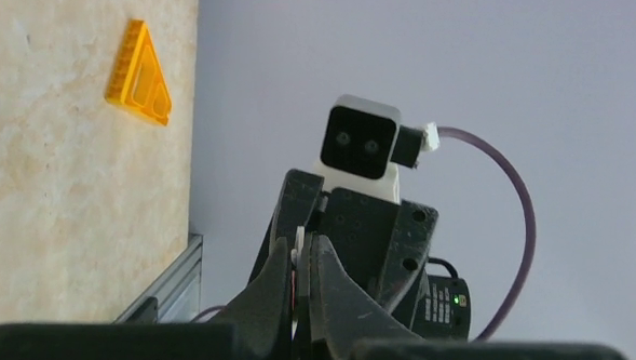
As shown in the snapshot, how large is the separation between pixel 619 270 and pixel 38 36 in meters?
0.865

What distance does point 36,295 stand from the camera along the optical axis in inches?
14.90

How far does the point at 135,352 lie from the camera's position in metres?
0.033

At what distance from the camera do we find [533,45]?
0.711 meters

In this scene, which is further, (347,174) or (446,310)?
(446,310)

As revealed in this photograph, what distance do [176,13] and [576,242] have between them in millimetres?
707

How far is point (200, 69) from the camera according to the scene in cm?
76.3

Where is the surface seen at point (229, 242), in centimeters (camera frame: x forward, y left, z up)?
(83.4, 16.0, -11.3)

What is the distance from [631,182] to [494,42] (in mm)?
309

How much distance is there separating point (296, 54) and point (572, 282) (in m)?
0.593

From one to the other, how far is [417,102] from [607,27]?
292 mm

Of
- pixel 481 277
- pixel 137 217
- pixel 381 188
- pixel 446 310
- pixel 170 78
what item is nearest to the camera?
pixel 381 188

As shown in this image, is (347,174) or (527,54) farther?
(527,54)

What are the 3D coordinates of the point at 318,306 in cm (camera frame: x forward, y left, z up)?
(9.5, 0.0, -2.6)

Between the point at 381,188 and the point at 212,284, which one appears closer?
the point at 381,188

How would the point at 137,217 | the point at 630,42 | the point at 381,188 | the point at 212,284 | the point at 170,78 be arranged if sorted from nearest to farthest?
the point at 381,188 < the point at 137,217 < the point at 170,78 < the point at 630,42 < the point at 212,284

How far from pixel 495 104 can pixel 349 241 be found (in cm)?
56.3

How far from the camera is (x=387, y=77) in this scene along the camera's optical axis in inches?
29.20

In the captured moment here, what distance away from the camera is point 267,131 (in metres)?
0.779

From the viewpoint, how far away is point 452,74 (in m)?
0.731

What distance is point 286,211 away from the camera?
0.809 feet

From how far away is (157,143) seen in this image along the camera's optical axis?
0.598 meters

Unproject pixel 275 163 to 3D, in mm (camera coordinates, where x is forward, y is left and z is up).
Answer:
(791, 72, 27)
